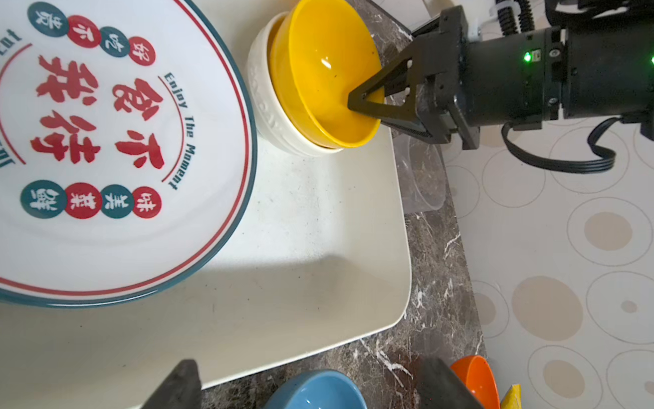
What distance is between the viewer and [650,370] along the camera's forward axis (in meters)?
0.549

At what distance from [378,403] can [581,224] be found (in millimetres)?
465

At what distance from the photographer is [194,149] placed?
22.9 cm

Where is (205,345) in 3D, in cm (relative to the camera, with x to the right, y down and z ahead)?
(-8.2, 8.8, 22.7)

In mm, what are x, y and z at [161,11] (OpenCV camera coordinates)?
(-113, -123, 218)

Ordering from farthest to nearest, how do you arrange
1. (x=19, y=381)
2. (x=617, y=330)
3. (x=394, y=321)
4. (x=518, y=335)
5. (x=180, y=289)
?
(x=518, y=335), (x=617, y=330), (x=394, y=321), (x=180, y=289), (x=19, y=381)

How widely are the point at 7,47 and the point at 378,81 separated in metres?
0.241

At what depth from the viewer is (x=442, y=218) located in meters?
0.597

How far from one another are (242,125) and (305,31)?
0.094 metres

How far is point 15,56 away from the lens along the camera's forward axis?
160 mm

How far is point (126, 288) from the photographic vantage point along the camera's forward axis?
16.9cm

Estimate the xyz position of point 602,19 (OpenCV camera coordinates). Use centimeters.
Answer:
(16.4, -10.4, 20.5)

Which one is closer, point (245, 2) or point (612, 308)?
point (245, 2)

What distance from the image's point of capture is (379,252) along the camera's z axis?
0.332 meters

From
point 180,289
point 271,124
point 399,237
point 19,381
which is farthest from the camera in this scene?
point 399,237

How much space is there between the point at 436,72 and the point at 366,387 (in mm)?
293

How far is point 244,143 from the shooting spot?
246 millimetres

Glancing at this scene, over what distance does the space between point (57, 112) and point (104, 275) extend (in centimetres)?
8.6

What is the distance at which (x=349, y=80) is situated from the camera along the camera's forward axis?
0.303m

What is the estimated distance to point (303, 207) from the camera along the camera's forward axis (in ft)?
1.082

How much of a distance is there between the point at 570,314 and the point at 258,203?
596 mm

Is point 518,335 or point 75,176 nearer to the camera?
point 75,176

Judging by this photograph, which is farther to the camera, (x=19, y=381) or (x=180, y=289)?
(x=180, y=289)
